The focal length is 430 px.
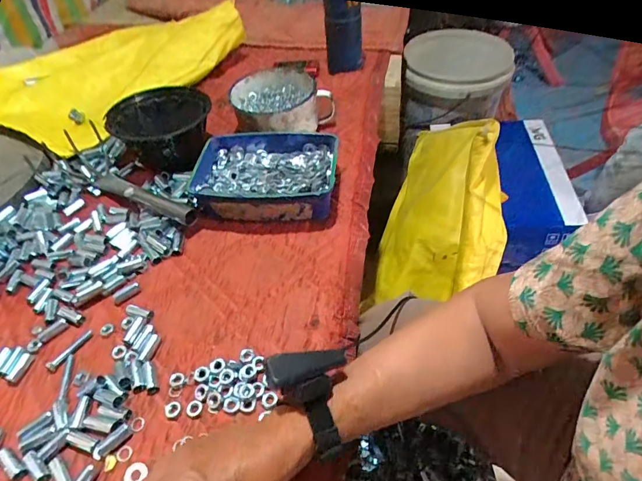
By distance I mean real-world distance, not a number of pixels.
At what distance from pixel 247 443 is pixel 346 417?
8.8cm

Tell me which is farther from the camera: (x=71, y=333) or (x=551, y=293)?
(x=71, y=333)

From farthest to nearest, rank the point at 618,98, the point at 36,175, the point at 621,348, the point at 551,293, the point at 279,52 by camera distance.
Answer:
1. the point at 618,98
2. the point at 279,52
3. the point at 36,175
4. the point at 551,293
5. the point at 621,348

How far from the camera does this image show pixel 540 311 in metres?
0.35

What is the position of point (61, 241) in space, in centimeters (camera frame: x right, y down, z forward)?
(-37.0, 0.2, 60.6)

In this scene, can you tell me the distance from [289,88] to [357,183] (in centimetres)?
22.8

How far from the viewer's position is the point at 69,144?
0.72 meters

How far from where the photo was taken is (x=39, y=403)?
46.3cm

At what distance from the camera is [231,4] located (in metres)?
0.85

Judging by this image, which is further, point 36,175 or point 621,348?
point 36,175

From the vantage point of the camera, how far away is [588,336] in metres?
0.33

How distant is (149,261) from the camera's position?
0.58 metres

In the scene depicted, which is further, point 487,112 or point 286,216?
point 487,112

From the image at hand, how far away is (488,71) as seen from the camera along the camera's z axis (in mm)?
1127

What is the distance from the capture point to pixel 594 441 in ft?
1.11

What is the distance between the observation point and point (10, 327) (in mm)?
528

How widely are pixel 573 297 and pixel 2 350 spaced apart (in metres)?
0.60

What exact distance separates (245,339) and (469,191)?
49.5 centimetres

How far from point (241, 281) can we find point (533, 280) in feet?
1.12

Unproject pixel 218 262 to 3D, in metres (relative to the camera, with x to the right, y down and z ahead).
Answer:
(-0.139, 0.030, 0.577)

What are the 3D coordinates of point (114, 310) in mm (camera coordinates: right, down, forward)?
(-259, 87, 533)

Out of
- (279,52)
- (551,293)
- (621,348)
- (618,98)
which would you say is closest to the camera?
(621,348)

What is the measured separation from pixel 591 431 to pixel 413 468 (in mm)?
279
